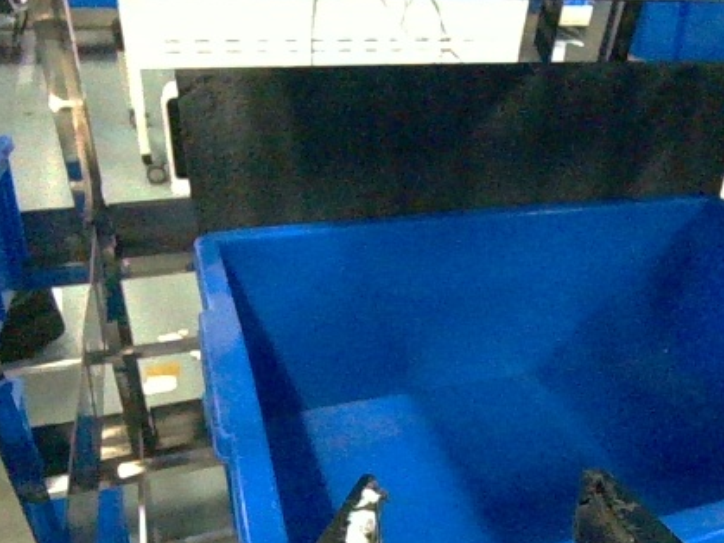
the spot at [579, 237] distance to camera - 24 inches
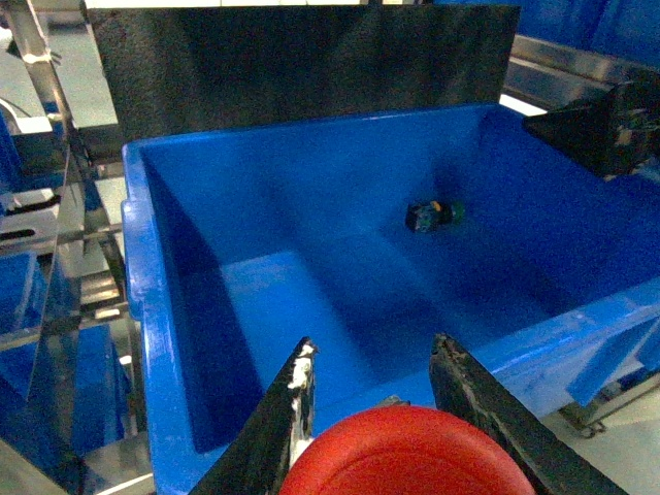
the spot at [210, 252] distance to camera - 19 inches
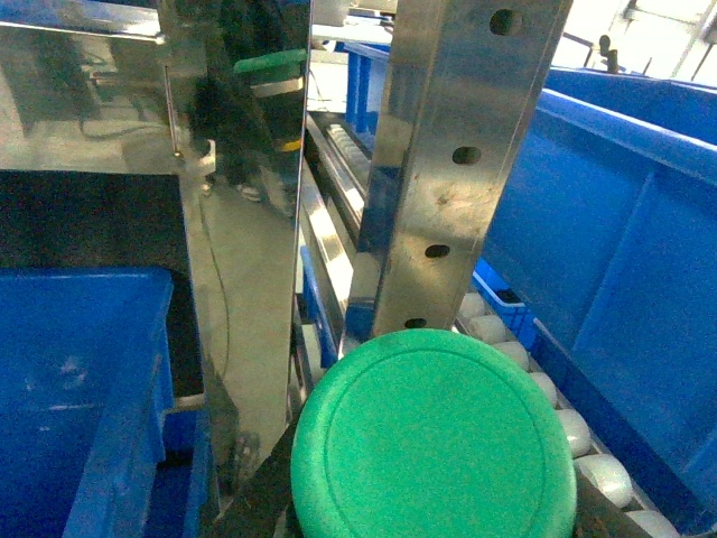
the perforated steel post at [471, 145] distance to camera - 7 inches
